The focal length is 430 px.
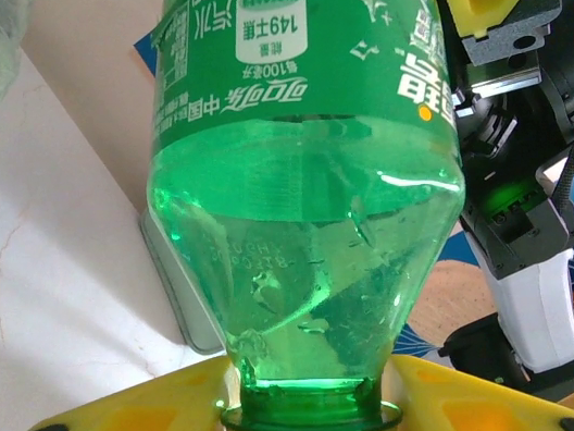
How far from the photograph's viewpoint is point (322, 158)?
0.066 meters

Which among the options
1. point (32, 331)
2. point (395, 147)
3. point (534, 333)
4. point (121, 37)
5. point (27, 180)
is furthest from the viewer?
point (121, 37)

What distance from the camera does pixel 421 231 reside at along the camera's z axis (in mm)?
73

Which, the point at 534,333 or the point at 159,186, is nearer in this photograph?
the point at 159,186

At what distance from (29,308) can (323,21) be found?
0.481m

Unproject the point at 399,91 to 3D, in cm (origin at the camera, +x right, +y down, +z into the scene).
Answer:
(1.9, -2.1, 7.1)

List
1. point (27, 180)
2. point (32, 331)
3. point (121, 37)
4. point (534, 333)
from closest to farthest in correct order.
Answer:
point (534, 333) → point (32, 331) → point (27, 180) → point (121, 37)

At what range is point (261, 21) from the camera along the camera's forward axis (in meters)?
0.070

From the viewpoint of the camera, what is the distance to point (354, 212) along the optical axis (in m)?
0.068

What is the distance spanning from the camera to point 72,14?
0.701 m

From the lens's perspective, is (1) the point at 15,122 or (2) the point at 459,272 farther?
(2) the point at 459,272

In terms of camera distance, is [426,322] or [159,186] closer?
[159,186]

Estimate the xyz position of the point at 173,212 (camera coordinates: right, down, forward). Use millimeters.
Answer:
(-20, 0, 76)

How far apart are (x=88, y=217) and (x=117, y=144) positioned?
0.198 metres

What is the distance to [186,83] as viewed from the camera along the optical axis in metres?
0.068

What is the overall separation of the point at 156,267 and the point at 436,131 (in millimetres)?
643

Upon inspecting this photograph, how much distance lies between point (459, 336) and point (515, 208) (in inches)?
9.54

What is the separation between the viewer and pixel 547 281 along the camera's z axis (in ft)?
0.991

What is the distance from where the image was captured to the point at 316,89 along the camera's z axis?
0.223 ft

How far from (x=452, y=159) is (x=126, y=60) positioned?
0.741 meters

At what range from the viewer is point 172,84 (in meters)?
0.071

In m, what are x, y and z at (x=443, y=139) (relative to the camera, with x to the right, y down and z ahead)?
(0.027, -0.013, 0.072)

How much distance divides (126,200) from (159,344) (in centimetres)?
23.9
